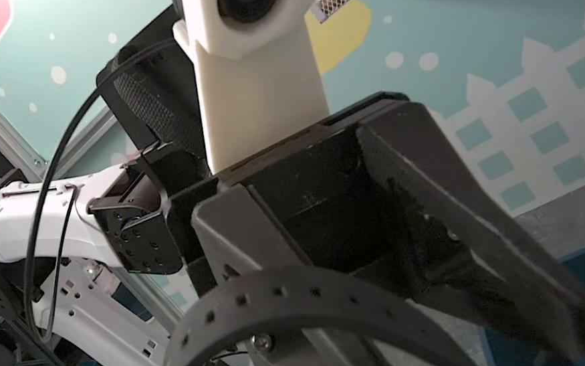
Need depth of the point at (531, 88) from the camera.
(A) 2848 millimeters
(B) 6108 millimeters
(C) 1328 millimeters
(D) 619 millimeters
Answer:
(D) 619 millimeters
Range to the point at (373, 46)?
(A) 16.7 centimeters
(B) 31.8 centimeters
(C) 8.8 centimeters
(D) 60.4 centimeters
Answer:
(D) 60.4 centimeters
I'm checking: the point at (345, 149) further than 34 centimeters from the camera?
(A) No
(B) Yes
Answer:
(A) No
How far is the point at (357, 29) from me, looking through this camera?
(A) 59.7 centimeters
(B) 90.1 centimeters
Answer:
(A) 59.7 centimeters
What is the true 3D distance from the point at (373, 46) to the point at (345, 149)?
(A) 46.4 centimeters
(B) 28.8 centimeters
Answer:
(A) 46.4 centimeters
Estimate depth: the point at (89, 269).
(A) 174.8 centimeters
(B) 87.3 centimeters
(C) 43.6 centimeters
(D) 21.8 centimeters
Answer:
(C) 43.6 centimeters
